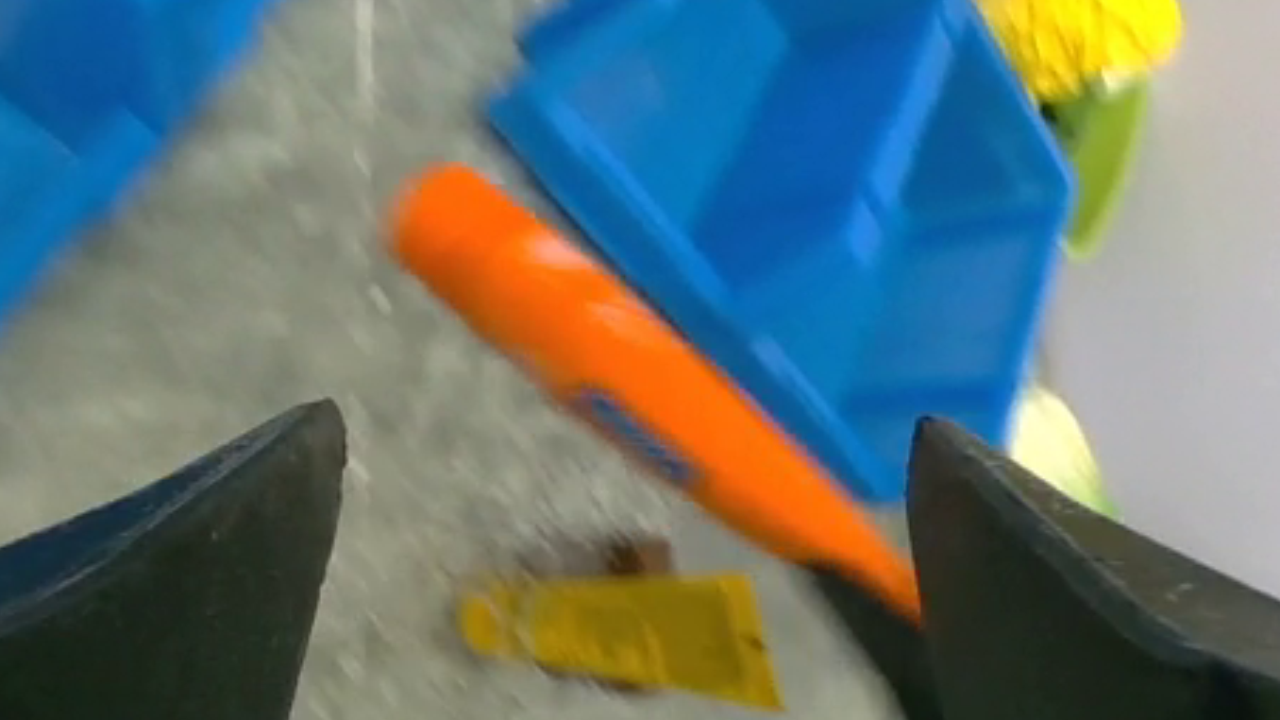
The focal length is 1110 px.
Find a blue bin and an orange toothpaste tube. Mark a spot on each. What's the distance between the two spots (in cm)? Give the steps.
Blue bin: pixel (774, 111), depth ≈ 62.1 cm
Orange toothpaste tube: pixel (505, 270), depth ≈ 23.9 cm
Gap across the image ≈ 13.8 cm
Depth gap = 62.1 − 23.9 = 38.2 cm
Straight-line distance = √(gap across the image² + depth gap²) = √(13.8² + 38.2²) = 40.6 cm
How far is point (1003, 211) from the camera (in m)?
0.685
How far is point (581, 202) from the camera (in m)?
0.497
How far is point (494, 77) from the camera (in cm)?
51.0
